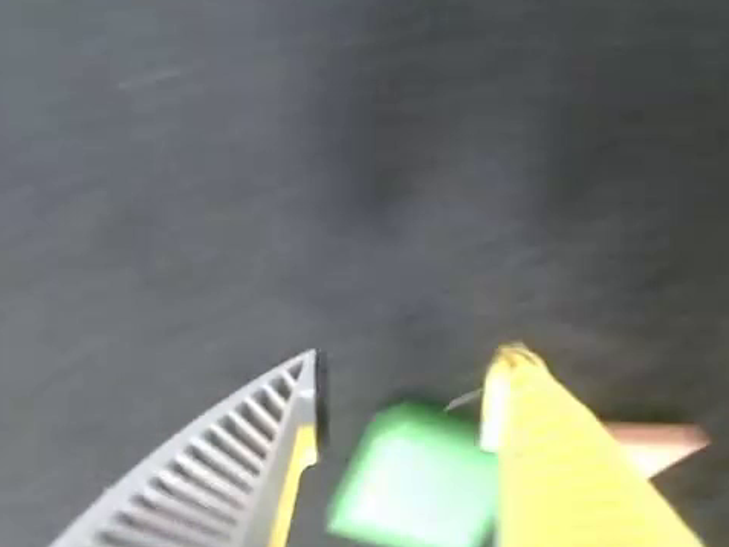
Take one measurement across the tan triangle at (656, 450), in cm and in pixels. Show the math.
Physical size ≈ 1.2 cm
Opposite edges: (656, 474), (658, 424)
Size in the image = √((658 − 656)² + (474 − 424)²) = 50 px
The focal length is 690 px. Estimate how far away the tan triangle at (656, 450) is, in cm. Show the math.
Distance = focal length × physical size ÷ size in the image = 690 × 1.2 ÷ 50 = 16.6 cm
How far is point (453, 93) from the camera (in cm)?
12.8
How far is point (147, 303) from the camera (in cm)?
14.9
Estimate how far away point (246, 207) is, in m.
0.138
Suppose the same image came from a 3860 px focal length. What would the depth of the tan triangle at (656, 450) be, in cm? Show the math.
Distance = focal length × physical size ÷ size in the image = 3860 × 1.2 ÷ 50 = 92.6 cm
